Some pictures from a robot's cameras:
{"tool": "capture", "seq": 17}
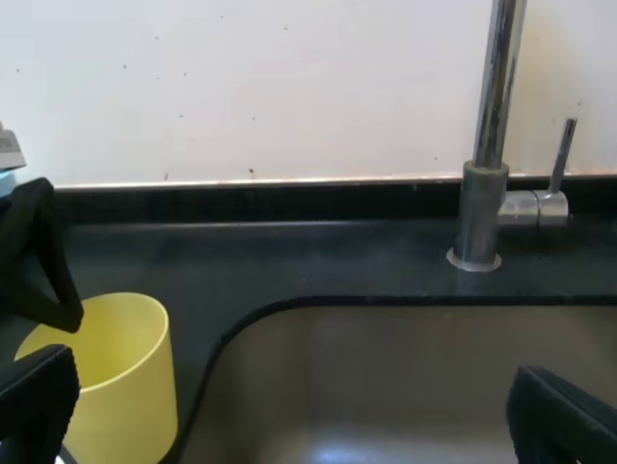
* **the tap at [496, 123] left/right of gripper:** right
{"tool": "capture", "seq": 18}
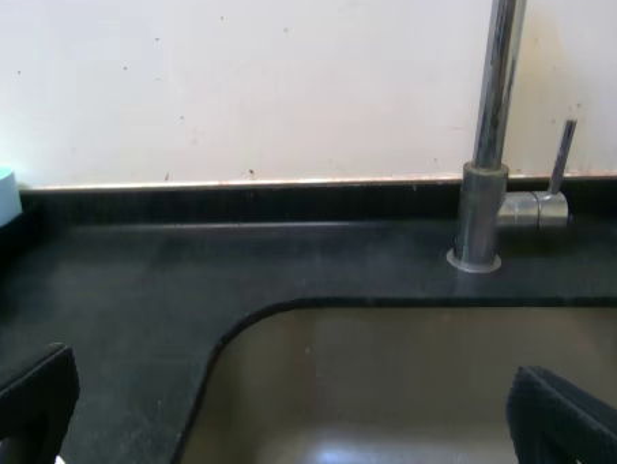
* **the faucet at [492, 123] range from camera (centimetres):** 37.0
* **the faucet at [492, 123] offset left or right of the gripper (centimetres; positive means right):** 16.1
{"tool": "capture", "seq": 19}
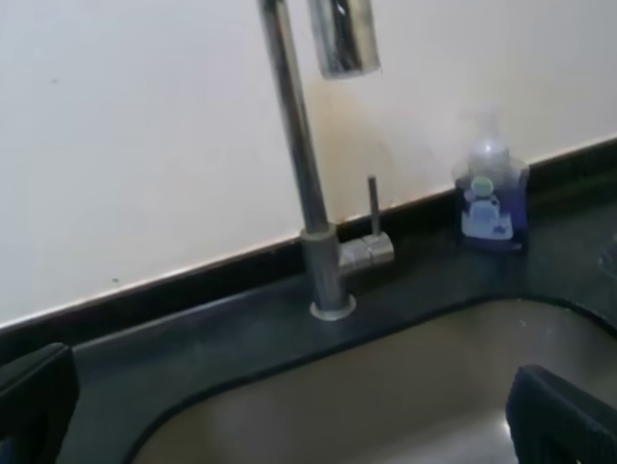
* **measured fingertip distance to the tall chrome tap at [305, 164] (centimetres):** 33.4
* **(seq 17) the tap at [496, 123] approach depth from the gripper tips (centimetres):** 29.7
